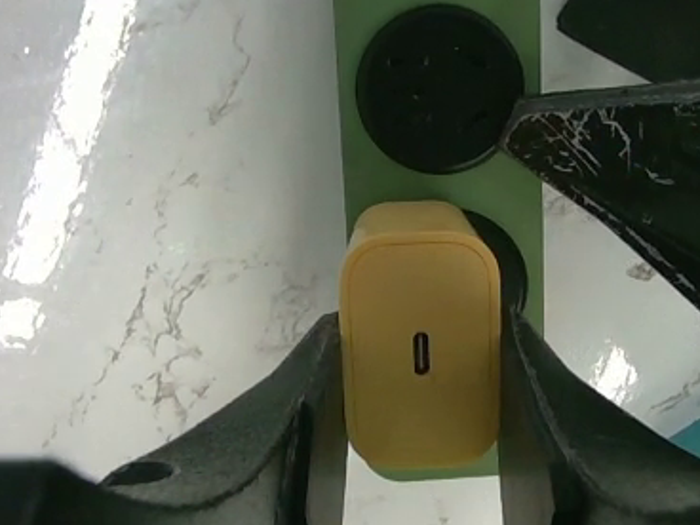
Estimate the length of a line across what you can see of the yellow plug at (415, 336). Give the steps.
True span ≈ 2.8 cm
Edges: (341, 336), (499, 336)
Span in pixels = 499 - 341 = 158 px
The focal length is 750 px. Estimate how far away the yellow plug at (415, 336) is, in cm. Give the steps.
Distance = focal length × true span / span in pixels = 750 × 2.8 / 158 = 13.3 cm
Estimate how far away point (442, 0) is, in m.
0.161
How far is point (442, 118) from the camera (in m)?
0.163
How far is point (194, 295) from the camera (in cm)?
21.5
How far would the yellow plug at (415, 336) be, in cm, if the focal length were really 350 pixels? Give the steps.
Distance = focal length × true span / span in pixels = 350 × 2.8 / 158 = 6.2 cm
